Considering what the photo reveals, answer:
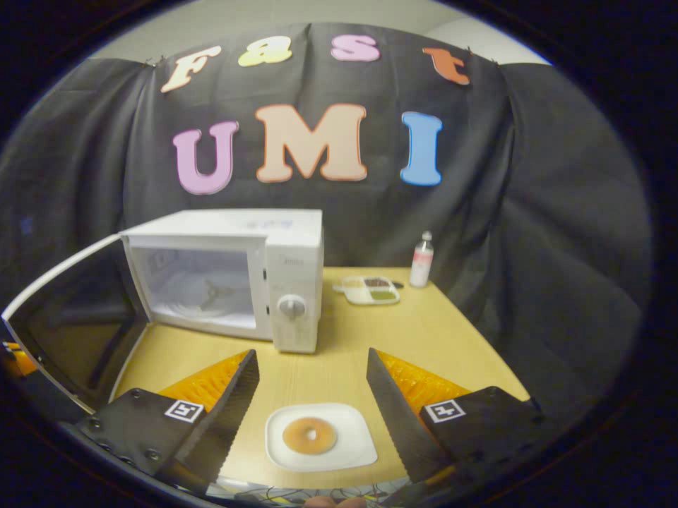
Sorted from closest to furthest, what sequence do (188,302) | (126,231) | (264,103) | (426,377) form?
(426,377) → (126,231) → (188,302) → (264,103)

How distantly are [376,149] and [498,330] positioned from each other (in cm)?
100.6

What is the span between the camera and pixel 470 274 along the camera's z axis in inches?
35.96

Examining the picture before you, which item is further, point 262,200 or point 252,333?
point 262,200

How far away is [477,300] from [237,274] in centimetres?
102.3

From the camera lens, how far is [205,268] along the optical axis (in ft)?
1.986

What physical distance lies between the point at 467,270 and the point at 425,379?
97.9 cm

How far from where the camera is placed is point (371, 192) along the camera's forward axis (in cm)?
76.4

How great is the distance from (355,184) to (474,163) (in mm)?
502

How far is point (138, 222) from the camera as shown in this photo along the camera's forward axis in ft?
2.007

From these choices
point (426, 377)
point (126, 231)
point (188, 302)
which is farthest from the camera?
point (188, 302)

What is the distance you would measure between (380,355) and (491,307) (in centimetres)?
101.3

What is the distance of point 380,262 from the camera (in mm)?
865

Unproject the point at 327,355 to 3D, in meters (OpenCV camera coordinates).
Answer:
(-0.019, 0.237, 0.420)

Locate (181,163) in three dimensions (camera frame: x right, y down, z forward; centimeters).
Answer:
(-53.9, -37.0, 59.1)

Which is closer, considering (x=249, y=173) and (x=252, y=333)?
(x=252, y=333)

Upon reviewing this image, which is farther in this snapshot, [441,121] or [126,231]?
[441,121]

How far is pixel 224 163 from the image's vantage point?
0.639 meters

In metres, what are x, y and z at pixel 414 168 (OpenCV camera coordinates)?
(0.279, -0.350, 0.737)

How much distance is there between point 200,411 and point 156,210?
87.6cm

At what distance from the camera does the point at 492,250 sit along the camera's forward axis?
0.849 m

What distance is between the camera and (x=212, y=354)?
1.213 feet

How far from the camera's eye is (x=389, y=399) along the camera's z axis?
0.091m
